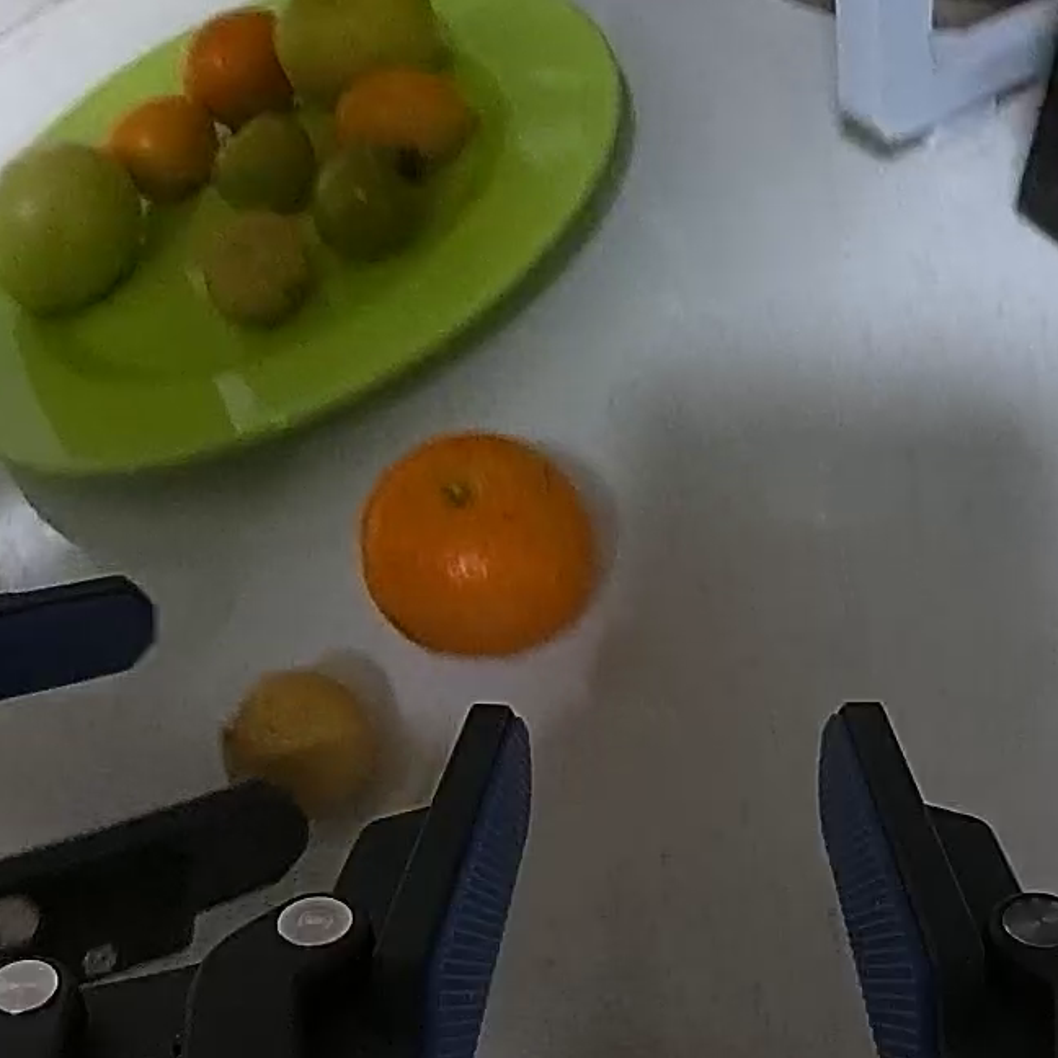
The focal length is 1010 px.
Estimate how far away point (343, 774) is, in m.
0.160
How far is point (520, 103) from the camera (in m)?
0.271
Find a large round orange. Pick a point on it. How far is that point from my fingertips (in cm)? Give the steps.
Where the fingertips would meet: pixel (682, 735), depth ≈ 12.9 cm
Large round orange: pixel (474, 534), depth ≈ 16.4 cm
Ahead = object depth − fingertip depth = 16.4 − 12.9 = 3.5 cm
Right of the fingertips ≈ -3.4 cm
Down from the fingertips ≈ -2.4 cm
Total distance = √(ahead² + right² + down²) = √(3.5² + (-3.4)² + (-2.4)²) = 5.4 cm
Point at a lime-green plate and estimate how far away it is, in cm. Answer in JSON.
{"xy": [147, 379], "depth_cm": 23.0}
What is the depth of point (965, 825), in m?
0.093
